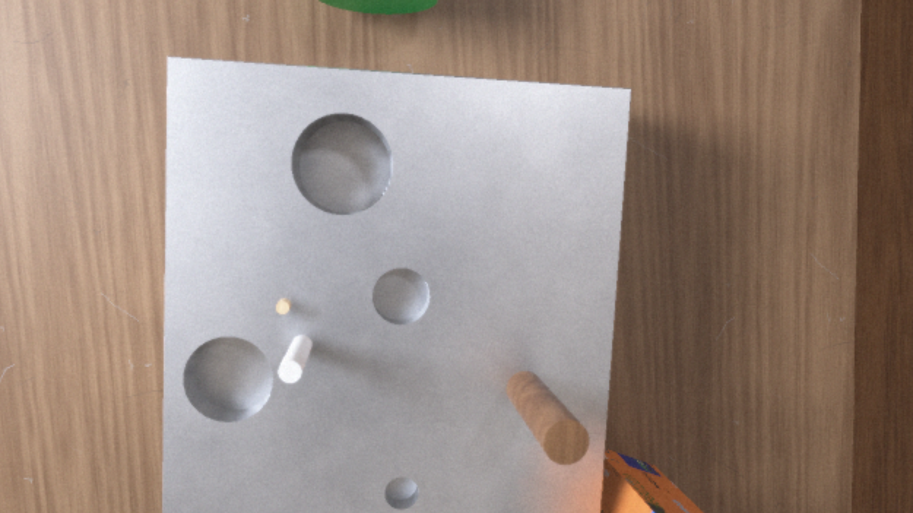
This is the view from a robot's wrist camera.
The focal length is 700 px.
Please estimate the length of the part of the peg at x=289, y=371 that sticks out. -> 3.6 centimetres
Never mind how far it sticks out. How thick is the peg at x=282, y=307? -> 0.4 centimetres
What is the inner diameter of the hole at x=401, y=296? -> 1.9 centimetres
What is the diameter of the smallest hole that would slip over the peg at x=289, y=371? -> 0.6 centimetres
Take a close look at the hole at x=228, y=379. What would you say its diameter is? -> 2.9 centimetres
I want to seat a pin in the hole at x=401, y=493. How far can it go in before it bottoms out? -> 0.8 centimetres
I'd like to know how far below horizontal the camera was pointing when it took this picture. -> 81°
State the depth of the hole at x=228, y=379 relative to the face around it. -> 1.3 centimetres
